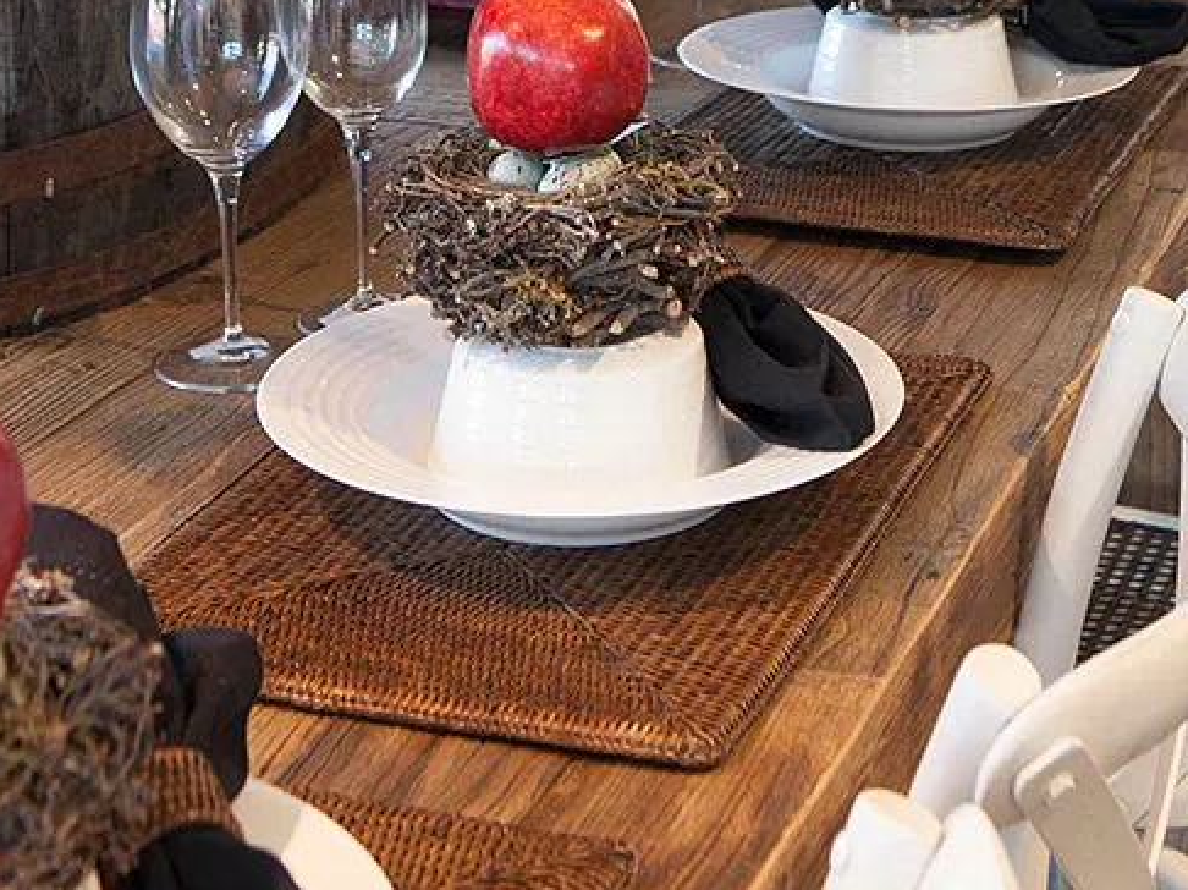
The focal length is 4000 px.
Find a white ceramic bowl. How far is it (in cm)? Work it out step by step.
Location: (578, 414)
Edges: (436, 421), (719, 409)
Span in the image = √((719 − 436)² + (421 − 409)²) = 283 px
Real span ≈ 12.9 cm
Distance = focal length × real span ÷ span in the image = 4000 × 12.9 ÷ 283 = 182.3 cm
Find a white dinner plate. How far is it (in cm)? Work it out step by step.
Location: (397, 407)
Edges: (260, 407), (886, 436)
Span in the image = √((886 − 260)² + (436 − 407)²) = 627 px
Real span ≈ 29.4 cm
Distance = focal length × real span ÷ span in the image = 4000 × 29.4 ÷ 627 = 187.6 cm
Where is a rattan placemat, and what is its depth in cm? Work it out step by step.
Location: (546, 607)
Edges: (172, 622), (854, 570)
Span in the image = √((854 − 172)² + (622 − 570)²) = 684 px
Real span ≈ 30.6 cm
Distance = focal length × real span ÷ span in the image = 4000 × 30.6 ÷ 684 = 178.9 cm
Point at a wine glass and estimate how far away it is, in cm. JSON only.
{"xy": [218, 89], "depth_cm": 197.2}
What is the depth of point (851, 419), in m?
1.85
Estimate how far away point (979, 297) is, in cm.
218.4
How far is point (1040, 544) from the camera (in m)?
1.99
